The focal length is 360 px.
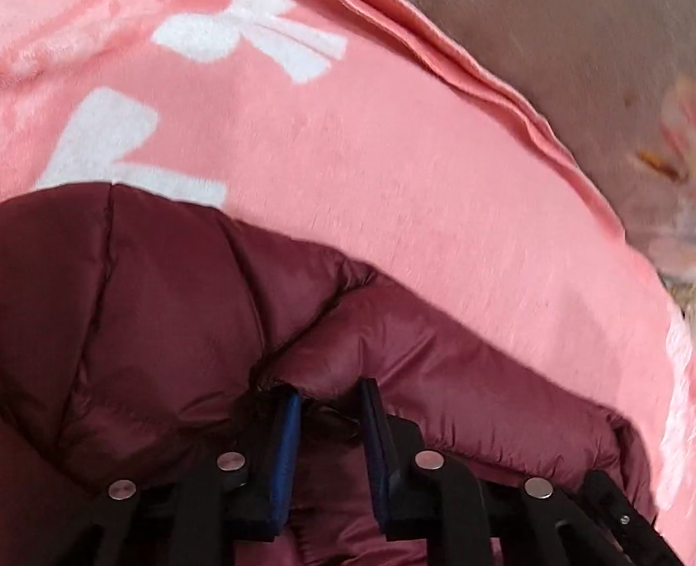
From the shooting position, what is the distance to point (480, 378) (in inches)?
5.61

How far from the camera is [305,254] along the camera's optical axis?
0.416 feet

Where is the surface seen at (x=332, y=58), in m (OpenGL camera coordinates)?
(-0.007, 0.128, -0.178)

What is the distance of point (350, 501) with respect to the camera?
102 millimetres

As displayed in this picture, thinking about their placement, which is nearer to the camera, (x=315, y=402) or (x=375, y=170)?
(x=315, y=402)

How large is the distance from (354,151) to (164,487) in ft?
0.503

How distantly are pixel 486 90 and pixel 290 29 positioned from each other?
0.142 metres

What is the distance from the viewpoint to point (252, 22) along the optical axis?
0.160m

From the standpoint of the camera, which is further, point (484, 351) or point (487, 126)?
point (487, 126)

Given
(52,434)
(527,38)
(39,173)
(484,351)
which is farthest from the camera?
(527,38)

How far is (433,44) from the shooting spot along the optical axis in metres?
0.202

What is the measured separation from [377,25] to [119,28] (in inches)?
6.12

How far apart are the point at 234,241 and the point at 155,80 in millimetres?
94

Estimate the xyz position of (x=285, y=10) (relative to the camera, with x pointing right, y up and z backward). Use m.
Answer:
(-0.035, 0.167, -0.174)

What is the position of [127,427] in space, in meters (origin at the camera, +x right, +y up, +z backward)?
(-0.062, -0.040, -0.082)

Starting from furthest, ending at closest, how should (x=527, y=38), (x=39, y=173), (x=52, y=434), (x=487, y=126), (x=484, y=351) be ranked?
(x=487, y=126)
(x=527, y=38)
(x=484, y=351)
(x=39, y=173)
(x=52, y=434)

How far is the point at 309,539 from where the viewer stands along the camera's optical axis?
3.71 inches

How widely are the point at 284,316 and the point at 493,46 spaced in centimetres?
22.8

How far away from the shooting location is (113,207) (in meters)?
0.090

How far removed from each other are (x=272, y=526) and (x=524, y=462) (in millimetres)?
139

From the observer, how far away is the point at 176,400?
0.297 ft

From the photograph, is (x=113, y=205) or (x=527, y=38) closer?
(x=113, y=205)

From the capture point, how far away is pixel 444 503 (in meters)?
0.062
